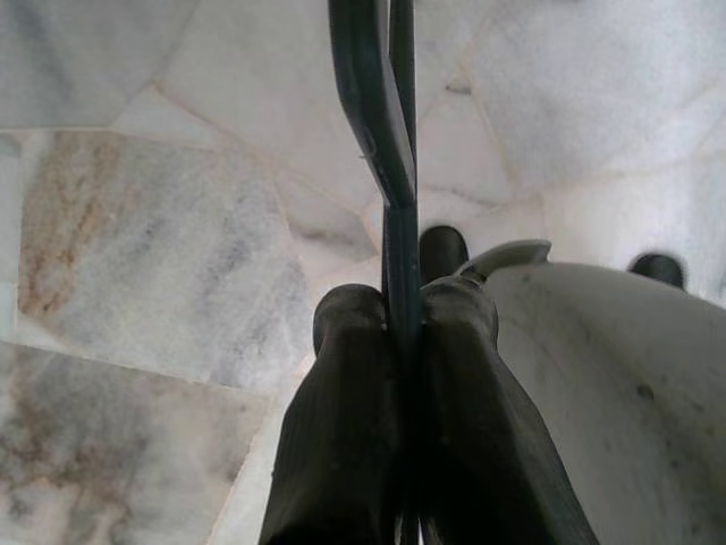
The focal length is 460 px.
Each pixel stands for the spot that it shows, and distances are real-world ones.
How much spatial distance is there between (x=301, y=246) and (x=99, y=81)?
0.341 meters

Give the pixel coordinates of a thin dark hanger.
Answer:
(370, 101)

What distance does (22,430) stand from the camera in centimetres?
68.0

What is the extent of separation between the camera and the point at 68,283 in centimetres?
64.4

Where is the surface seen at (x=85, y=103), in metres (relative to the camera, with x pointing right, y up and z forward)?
(-0.375, 0.232, 0.600)

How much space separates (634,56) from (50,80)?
740 millimetres

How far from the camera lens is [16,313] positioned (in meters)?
0.656

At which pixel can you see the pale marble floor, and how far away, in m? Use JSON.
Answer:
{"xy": [148, 227], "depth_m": 0.623}

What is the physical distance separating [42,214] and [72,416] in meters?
0.296

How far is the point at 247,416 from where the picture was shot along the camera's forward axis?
2.157 ft

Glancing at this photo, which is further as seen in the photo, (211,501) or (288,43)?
(211,501)

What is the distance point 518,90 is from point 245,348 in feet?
1.608

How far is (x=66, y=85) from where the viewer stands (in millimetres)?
596

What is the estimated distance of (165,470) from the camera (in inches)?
26.69

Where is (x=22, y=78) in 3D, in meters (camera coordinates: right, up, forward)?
(-0.459, 0.265, 0.599)

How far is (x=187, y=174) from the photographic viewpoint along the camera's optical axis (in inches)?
23.82

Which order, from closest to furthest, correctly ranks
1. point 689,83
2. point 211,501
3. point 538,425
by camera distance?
point 538,425 → point 689,83 → point 211,501

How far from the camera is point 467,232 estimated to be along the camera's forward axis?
0.593 m

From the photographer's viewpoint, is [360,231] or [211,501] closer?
[360,231]
